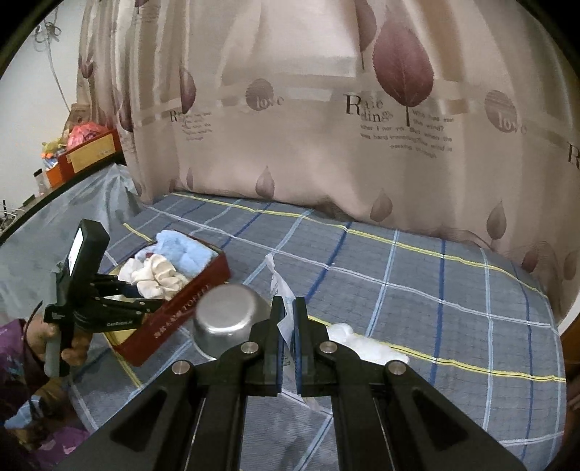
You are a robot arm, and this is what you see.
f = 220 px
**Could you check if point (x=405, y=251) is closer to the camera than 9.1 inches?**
no

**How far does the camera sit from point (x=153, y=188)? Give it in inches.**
27.1

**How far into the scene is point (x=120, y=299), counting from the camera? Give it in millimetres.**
257

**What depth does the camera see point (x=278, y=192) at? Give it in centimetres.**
52.5

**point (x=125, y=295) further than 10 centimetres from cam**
yes

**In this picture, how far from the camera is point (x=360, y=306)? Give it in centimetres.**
30.5

